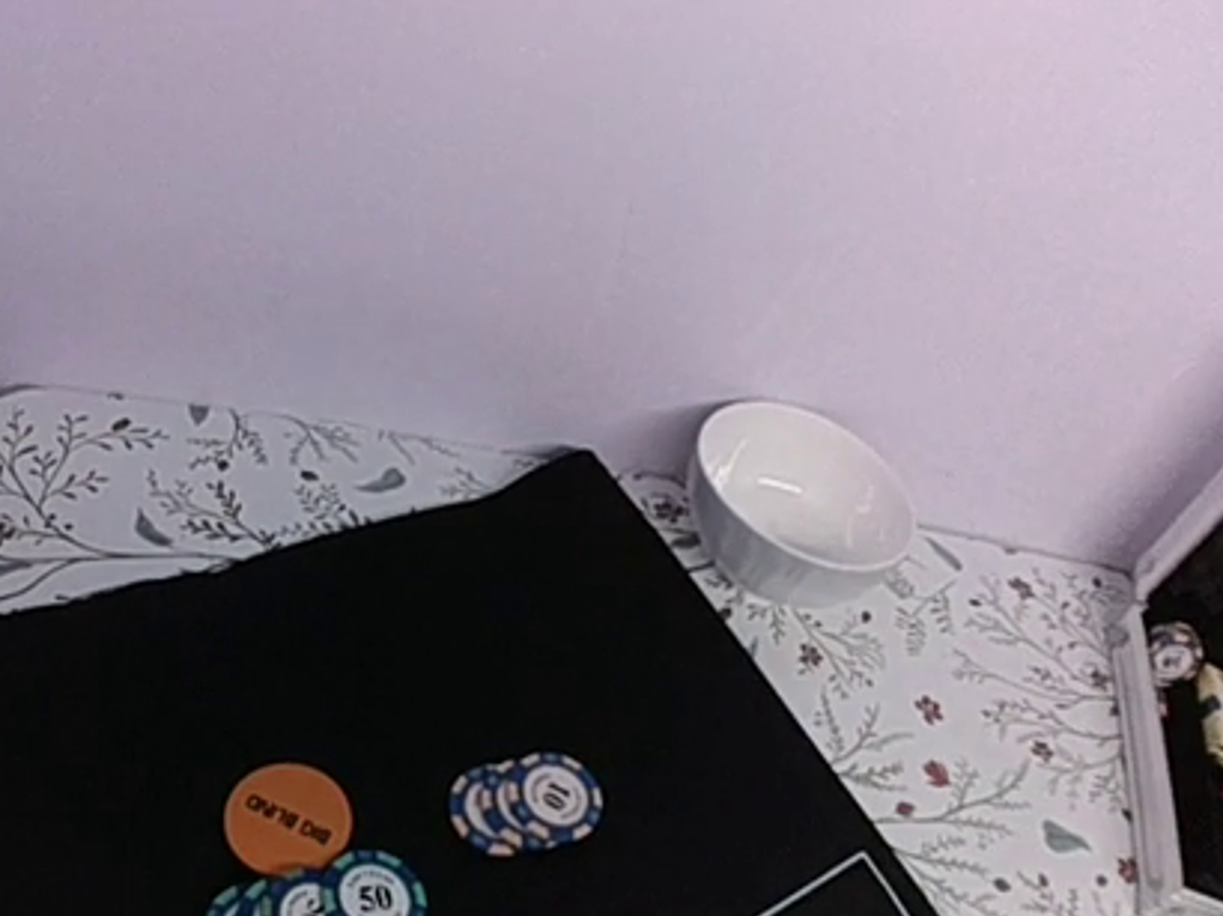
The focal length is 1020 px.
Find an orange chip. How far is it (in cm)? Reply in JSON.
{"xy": [284, 816], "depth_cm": 37.3}
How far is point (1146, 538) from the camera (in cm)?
59.6
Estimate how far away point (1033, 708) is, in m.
0.511
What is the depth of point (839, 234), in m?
0.440
